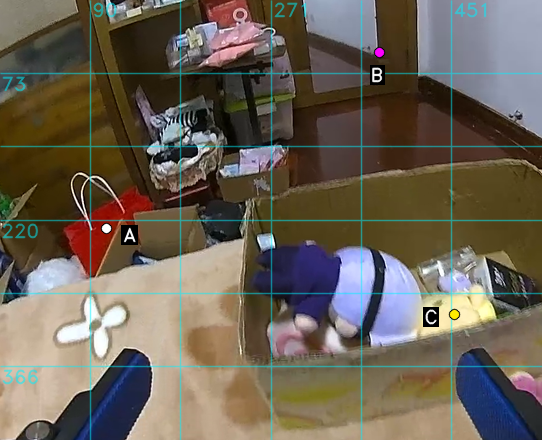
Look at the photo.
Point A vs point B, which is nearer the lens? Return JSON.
{"result": "point A"}
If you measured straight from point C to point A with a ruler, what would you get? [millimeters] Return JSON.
{"result_mm": 767}
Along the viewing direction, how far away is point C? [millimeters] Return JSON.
{"result_mm": 201}
